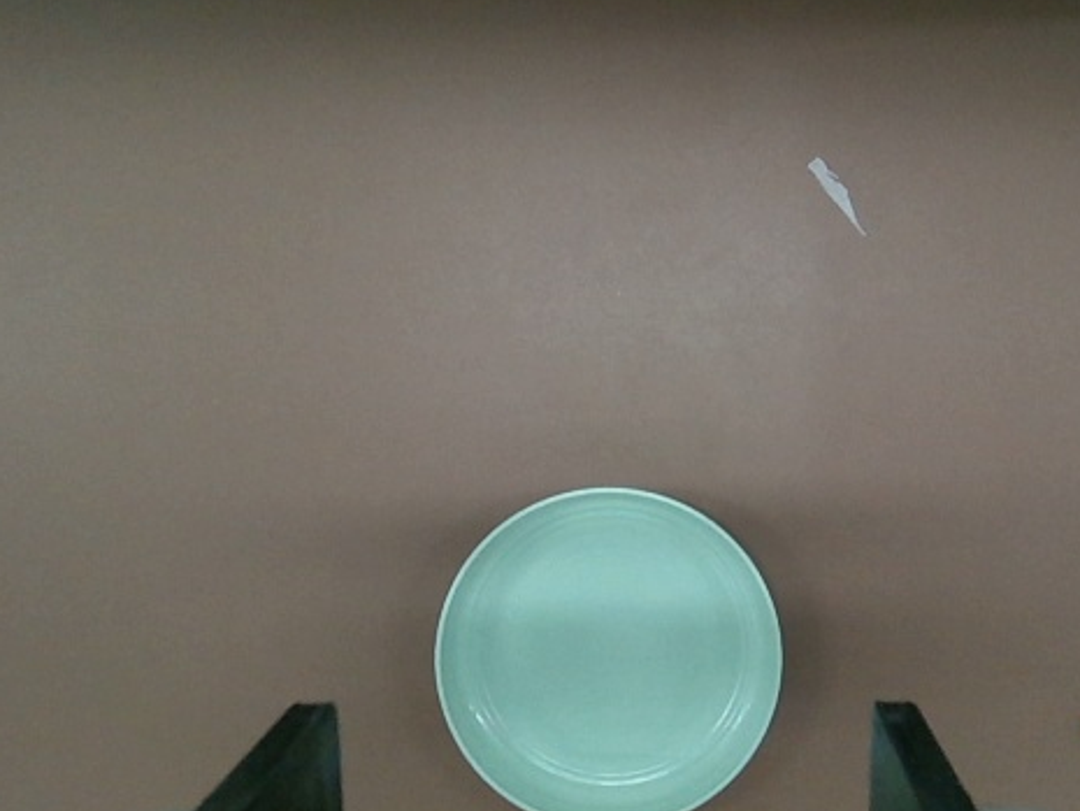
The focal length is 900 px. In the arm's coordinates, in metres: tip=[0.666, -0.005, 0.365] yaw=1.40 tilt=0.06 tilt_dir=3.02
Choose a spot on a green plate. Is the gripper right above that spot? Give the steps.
Green plate: pixel (607, 640)
Spot straight below the gripper: (650, 466)
Error right in the image ~ -0.028 m
Error up in the image ~ -0.103 m
Image right, in the arm's axes = (cos(yaw), sin(yaw)) = (cos(1.40), sin(1.40)) = (0.170, 0.985)
Image up, in the arm's axes = (-sin(yaw), cos(yaw)) = (-0.985, 0.170)
Move = error right * image right + error up * image up = -0.028 * (0.170, 0.985) + (-0.103) * (-0.985, 0.170) = (0.097, -0.045) m
Target = tip + move = (0.666, -0.005) + (0.097, -0.045) = (0.763, -0.050) m
Length of the move = sqrt(0.097**2 + (-0.045)**2) = 0.107 m
Lined up (within 0.02 m)? 0.107 >= 0.02, so no
